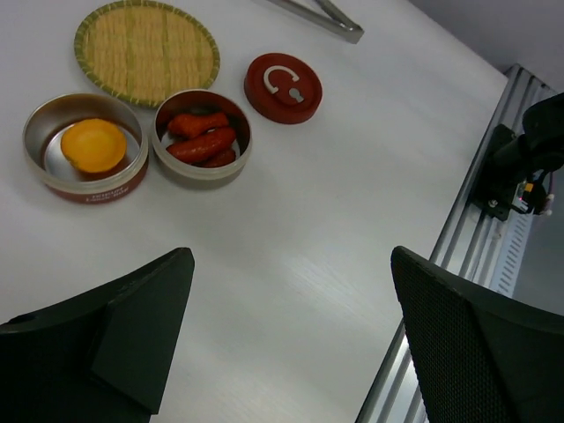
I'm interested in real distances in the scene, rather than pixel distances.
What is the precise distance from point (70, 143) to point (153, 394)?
13.17 inches

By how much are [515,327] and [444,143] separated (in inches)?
22.73

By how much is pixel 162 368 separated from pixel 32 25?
51.4 cm

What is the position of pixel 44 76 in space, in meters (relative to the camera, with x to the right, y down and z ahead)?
(-0.294, -0.165, 0.413)

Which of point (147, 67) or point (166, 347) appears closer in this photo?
point (166, 347)

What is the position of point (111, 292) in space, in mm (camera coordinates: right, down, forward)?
(-49, 22, 95)

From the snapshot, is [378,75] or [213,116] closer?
[213,116]

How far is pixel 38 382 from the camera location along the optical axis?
6.2 cm

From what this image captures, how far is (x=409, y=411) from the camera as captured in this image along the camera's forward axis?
0.394 metres

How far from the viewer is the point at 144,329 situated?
10.3 centimetres

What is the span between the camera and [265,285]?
1.311ft

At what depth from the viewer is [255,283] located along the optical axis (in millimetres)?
397

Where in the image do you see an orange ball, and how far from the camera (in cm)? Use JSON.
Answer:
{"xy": [92, 146], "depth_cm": 36.5}

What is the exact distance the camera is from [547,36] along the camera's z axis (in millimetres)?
674

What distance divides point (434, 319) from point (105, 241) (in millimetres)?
354

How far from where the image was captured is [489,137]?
0.620 meters

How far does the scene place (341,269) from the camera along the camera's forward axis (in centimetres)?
43.6
